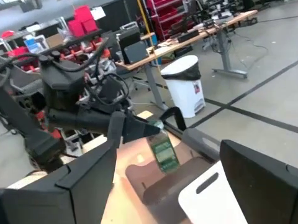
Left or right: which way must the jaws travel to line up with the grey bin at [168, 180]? Right
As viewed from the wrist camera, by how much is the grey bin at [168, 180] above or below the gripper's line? 0.260 meters down
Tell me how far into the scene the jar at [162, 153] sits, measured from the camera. Approximately 0.403 meters
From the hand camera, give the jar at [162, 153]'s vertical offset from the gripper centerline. 0.160 meters down
